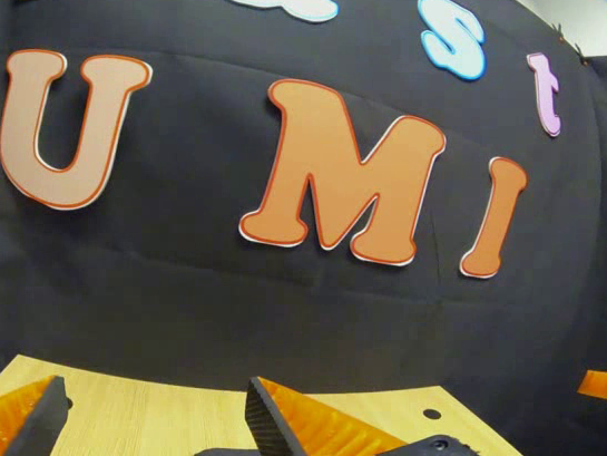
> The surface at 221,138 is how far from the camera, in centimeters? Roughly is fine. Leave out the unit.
50
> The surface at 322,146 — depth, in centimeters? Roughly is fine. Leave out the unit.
55
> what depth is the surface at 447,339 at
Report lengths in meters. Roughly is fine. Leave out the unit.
0.84
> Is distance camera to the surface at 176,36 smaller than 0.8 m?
yes
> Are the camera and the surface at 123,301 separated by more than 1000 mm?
no
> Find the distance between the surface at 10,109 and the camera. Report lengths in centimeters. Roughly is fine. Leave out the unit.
40
